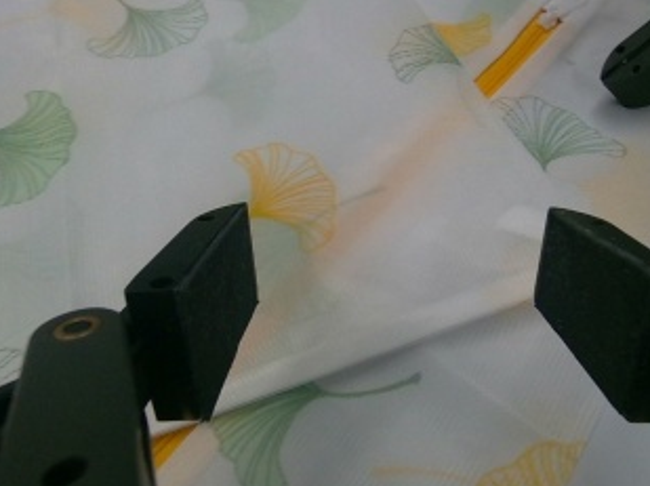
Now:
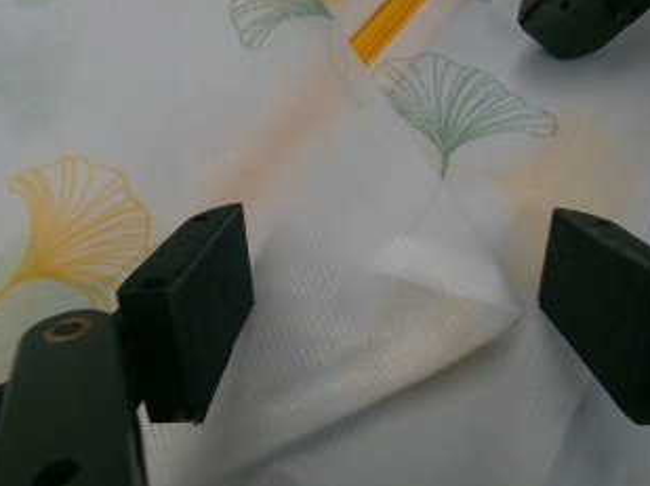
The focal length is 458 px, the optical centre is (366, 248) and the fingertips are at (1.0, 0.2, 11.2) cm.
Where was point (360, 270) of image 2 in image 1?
[490, 226]
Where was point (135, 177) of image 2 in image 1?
[322, 160]
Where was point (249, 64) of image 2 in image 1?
[402, 92]
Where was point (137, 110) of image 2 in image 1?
[322, 116]
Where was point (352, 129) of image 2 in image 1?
[476, 141]
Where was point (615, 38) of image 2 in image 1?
out of view
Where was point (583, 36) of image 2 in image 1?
[648, 92]
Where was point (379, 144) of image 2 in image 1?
[495, 153]
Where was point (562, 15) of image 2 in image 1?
[634, 76]
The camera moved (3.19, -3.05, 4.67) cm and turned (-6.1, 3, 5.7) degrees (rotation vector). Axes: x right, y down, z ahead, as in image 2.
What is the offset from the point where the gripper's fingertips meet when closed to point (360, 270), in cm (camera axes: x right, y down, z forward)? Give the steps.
Match in image 1: (490, 226)
Lens distortion: small
Corrected for the turn = (490, 226) rotated by (6.1, -3, -5.7) degrees = (461, 166)
Disparity in y = 166 - 270 = -104 px
Pixels from centre = 166 - 248 = -82 px
Depth = (focal length * move down - pixels from centre * move ahead) / disparity = (458 * (-3.05) - (-82) * 4.67) / (-104) = (-1396.9 - (-382.94)) / (-104) = -1013.96 / (-104) = 9.7 cm
Right of the camera = (x - centre x) * depth / focal length = (360 - 366) * 9.7 / 458 = -0.1 cm
Down from the camera = (y - centre y) * depth / focal length = (270 - 248) * 9.7 / 458 = 0.5 cm
From the fingertips = (right, down, depth) - fingertips = (-0.1, 0.5, 9.7) - (1.0, 0.2, 11.2) = (-1.1, 0.3, -1.5) cm
Between the fingers? yes
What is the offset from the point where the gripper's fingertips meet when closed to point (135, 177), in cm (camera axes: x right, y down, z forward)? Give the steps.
Match in image 1: (322, 160)
Lens distortion: small
Corrected for the turn = (322, 160) rotated by (6.1, -3, -5.7) degrees = (285, 114)
Disparity in x = 285 - 135 = 150 px
Pixels from centre = 285 - 366 = -81 px
Depth = (focal length * move right - pixels from centre * move ahead) / disparity = (458 * 3.19 - (-81) * 4.67) / 150 = (1461.02 - (-378.27)) / 150 = 1839.29 / 150 = 12.3 cm
Right of the camera = (x - centre x) * depth / focal length = (135 - 366) * 12.3 / 458 = -6.2 cm
Down from the camera = (y - centre y) * depth / focal length = (177 - 248) * 12.3 / 458 = -1.9 cm
From the fingertips = (right, down, depth) - fingertips = (-6.2, -1.9, 12.3) - (1.0, 0.2, 11.2) = (-7.2, -2.1, 1.1) cm
Between the fingers? no
